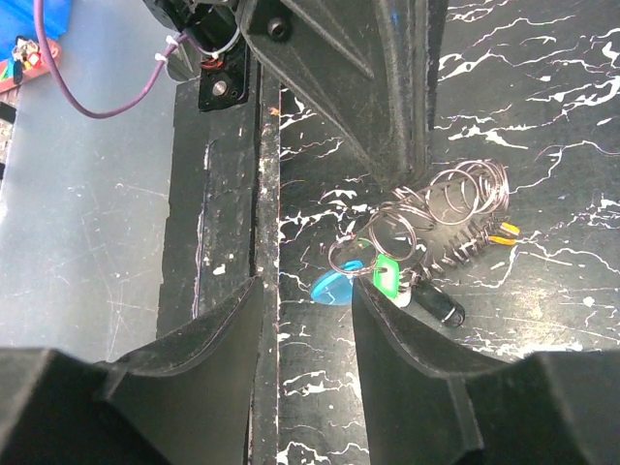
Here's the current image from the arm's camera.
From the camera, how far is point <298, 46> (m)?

0.136 metres from the camera.

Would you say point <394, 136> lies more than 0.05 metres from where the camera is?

Yes.

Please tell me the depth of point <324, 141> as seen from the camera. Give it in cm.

Depth: 39.8 centimetres.

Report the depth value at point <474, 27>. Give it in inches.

Roughly 14.2 inches from the viewpoint.

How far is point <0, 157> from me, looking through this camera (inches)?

Estimated at 25.9 inches.

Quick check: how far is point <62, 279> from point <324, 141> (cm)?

~40.8 centimetres

